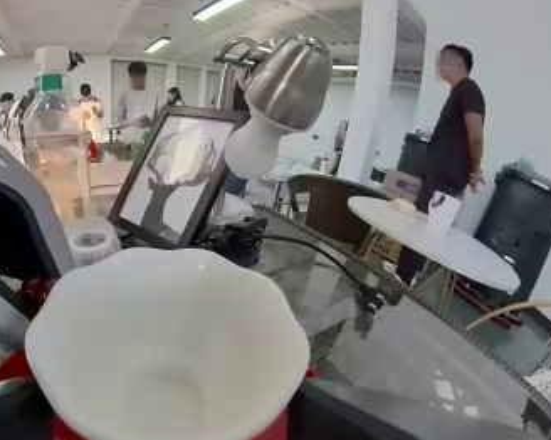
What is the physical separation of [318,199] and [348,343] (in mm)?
914

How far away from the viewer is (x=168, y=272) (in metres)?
0.102

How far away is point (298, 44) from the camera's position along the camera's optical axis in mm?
168

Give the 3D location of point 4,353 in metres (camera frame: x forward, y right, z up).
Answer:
(0.103, -0.201, -0.104)

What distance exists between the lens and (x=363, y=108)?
7.825 feet

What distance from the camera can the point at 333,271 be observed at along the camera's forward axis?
1.176 ft

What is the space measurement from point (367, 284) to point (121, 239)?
321 millimetres

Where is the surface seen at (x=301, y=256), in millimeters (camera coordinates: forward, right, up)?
(380, 38, -51)

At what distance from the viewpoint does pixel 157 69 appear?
15.958ft

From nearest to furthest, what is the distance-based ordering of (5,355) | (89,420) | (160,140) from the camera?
1. (89,420)
2. (5,355)
3. (160,140)

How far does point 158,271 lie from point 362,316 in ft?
0.816

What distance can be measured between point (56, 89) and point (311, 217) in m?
1.073

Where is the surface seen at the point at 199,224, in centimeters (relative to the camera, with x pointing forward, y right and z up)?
(28.3, -8.5, -0.4)

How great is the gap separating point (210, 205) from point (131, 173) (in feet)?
0.490

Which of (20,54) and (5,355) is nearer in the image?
(5,355)

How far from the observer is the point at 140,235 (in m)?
0.299

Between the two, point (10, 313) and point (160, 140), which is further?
point (160, 140)

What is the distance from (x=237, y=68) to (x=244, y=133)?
0.593 feet

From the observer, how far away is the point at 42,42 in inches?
122.97

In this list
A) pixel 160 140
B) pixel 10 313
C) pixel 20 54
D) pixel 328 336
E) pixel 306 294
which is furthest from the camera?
pixel 20 54

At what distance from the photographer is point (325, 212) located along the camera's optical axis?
113.8 centimetres

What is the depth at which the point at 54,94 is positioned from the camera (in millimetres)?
193

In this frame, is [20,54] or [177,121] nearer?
[177,121]
